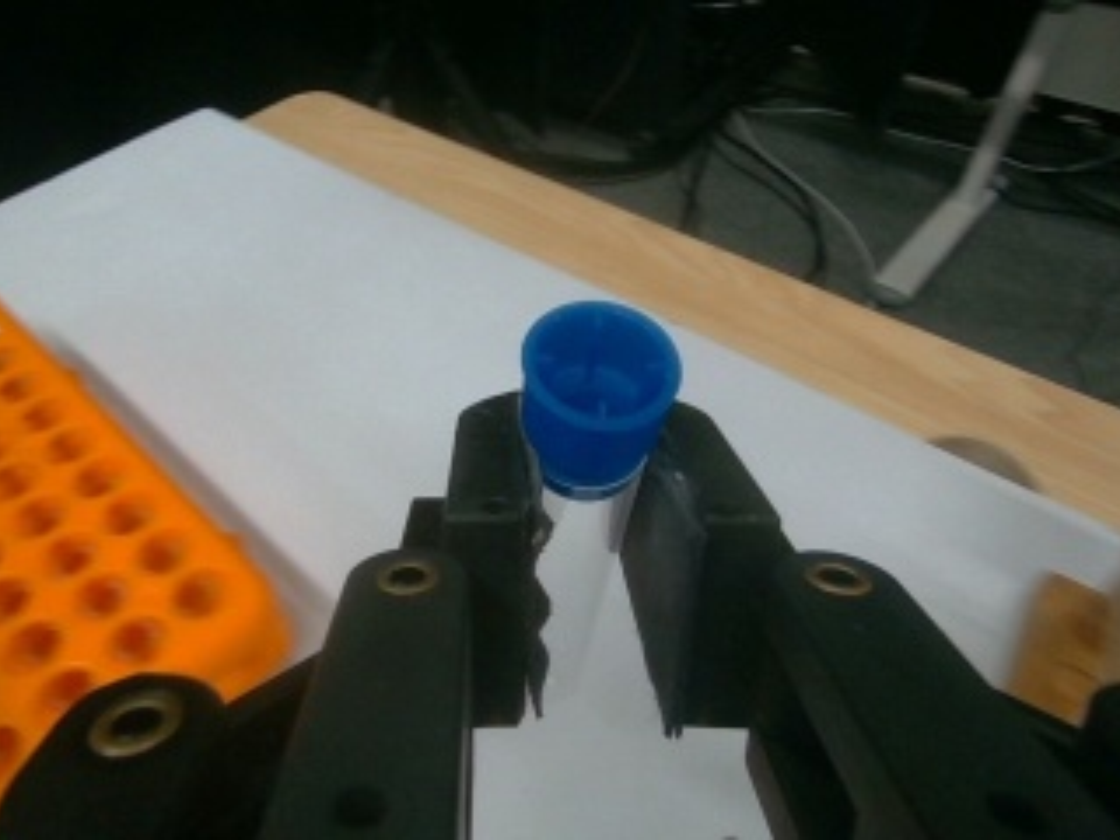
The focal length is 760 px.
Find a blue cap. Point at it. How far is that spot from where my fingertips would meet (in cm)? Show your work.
Where the fingertips would meet: at (562, 463), depth ≈ 11.2 cm
Blue cap: at (600, 355), depth ≈ 8.2 cm
Ahead = object depth − fingertip depth = 8.2 − 11.2 = -3.0 cm
Right of the fingertips ≈ 0.2 cm
Down from the fingertips ≈ -1.3 cm
Distance = √(ahead² + right² + down²) = √((-3.0)² + 0.2² + (-1.3)²) = 3.3 cm
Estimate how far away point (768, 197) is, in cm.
159.0
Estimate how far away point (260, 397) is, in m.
0.362
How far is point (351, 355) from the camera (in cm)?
37.9
